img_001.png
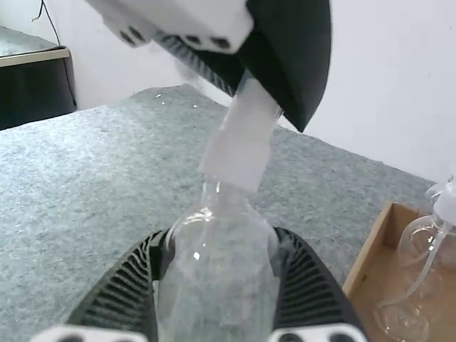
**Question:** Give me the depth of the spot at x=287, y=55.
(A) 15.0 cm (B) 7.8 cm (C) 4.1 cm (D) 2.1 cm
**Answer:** (B)

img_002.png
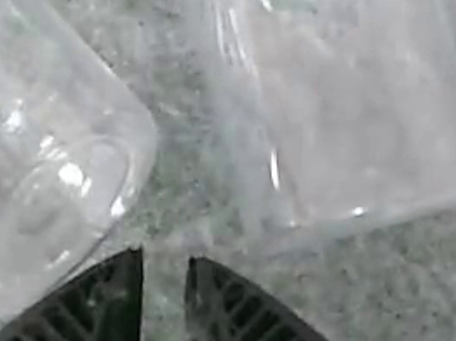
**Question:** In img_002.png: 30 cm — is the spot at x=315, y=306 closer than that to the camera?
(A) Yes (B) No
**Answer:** (A)

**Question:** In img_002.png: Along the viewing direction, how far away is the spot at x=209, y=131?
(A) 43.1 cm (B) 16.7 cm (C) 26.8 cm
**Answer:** (B)

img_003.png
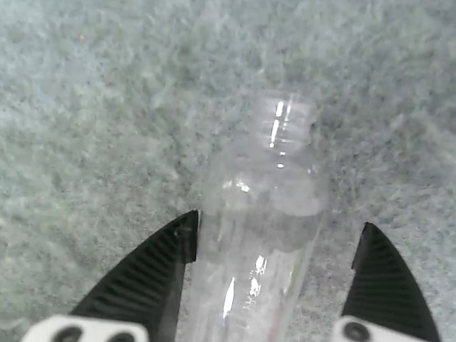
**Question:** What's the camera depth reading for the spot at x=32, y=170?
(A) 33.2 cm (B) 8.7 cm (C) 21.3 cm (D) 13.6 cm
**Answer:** (D)

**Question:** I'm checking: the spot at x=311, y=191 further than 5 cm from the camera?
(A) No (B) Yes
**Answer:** (B)

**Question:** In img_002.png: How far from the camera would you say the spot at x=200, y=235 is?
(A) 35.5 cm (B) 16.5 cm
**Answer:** (B)

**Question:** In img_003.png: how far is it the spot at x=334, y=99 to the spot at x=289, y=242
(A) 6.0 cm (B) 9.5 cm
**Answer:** (A)

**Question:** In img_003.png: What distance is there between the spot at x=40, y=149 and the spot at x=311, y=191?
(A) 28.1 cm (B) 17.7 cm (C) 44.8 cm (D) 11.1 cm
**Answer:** (D)

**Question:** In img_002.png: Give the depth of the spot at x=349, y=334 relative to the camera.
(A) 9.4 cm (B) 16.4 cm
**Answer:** (B)

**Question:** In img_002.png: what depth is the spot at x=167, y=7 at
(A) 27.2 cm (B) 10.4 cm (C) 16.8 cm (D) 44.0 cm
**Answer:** (C)

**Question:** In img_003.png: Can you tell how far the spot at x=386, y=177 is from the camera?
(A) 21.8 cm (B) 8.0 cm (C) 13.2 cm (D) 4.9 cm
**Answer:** (C)

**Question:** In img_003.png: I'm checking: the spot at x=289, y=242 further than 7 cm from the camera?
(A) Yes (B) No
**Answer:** (A)

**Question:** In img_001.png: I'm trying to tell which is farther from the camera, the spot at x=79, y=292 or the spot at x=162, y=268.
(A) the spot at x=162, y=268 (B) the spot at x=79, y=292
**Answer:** (B)

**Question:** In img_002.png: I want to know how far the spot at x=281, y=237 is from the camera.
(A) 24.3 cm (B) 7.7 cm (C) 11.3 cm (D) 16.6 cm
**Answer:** (D)

